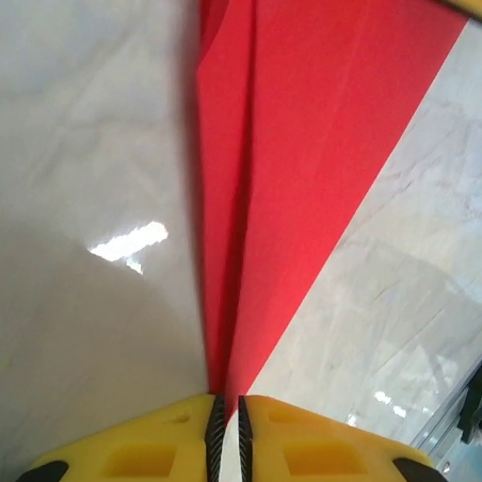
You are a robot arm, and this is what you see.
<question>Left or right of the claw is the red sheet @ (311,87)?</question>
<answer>My answer: right.</answer>
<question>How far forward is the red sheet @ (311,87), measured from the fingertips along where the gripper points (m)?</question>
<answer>About 0.017 meters.</answer>
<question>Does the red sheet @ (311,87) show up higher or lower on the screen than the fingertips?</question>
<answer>In the image, the red sheet @ (311,87) appears higher than the fingertips.</answer>
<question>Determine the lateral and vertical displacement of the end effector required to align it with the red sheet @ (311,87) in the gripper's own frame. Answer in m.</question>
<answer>You'd move 0.016 meters to the right and 0.066 meters up.</answer>
